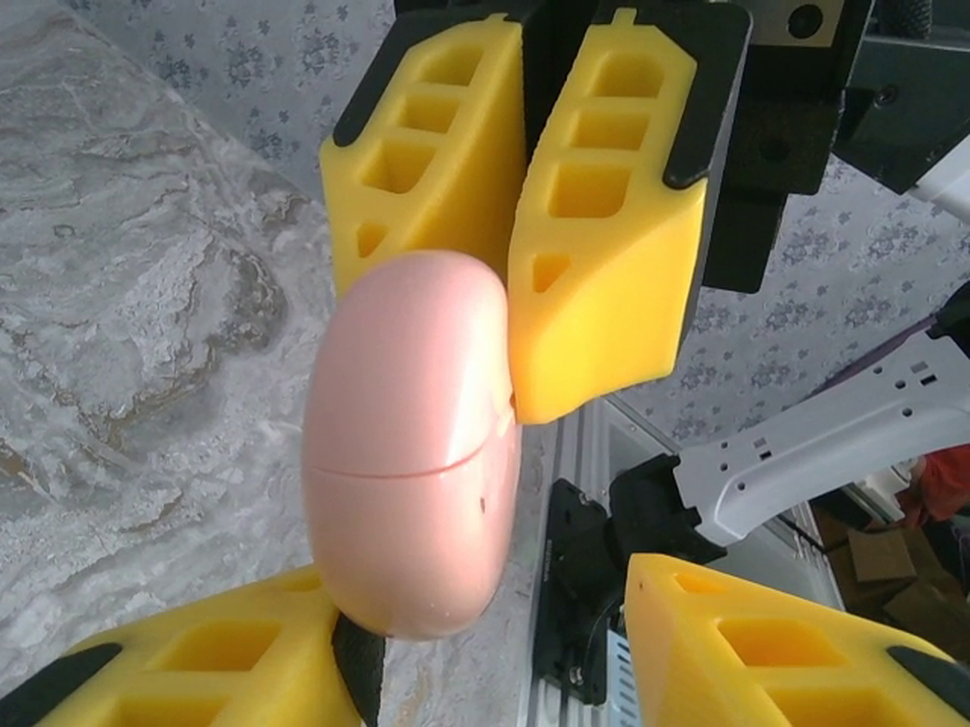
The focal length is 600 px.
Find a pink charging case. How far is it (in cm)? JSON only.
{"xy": [413, 438], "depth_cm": 5.8}
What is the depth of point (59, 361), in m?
0.351
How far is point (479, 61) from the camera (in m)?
0.103
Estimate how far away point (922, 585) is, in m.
2.422
